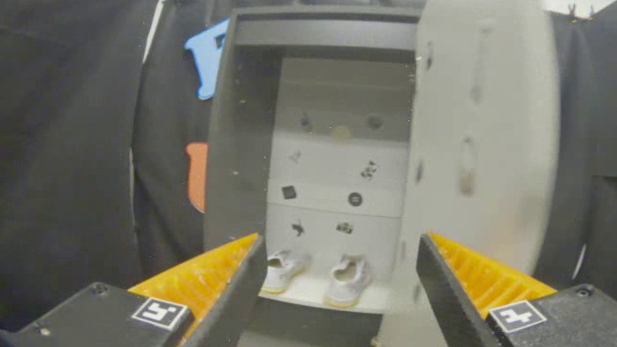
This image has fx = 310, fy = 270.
Q1. Compare the depth of the point at [353, 24] and the point at [164, 285]; which is closer to the camera? Answer in a sentence.
A1. Between the point at [353, 24] and the point at [164, 285], the one that comes first in depth is the point at [164, 285].

Q2. Is the point at [121, 223] at a shallower depth than the point at [345, 179]?
A2. No.

Q3. Estimate depth: the point at [322, 220]. (in m) Answer in a sentence.
A3. The depth of the point at [322, 220] is 0.808 meters.

Q4. The point at [275, 263] further away than the point at [177, 59]?
A4. No.

